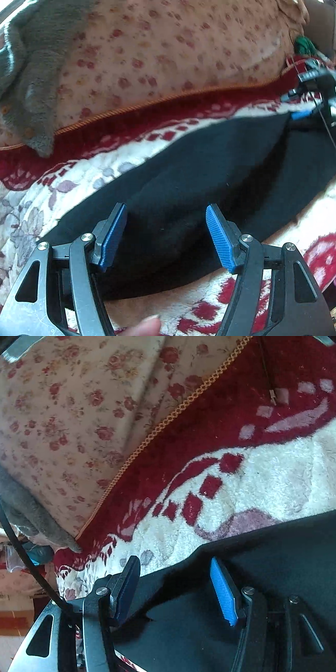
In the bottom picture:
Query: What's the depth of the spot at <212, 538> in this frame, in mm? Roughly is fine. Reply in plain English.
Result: It's roughly 132 mm from the lens.
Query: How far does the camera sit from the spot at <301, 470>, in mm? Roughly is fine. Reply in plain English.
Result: That's 82 mm.
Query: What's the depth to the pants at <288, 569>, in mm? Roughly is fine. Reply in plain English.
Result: It's roughly 74 mm from the lens.
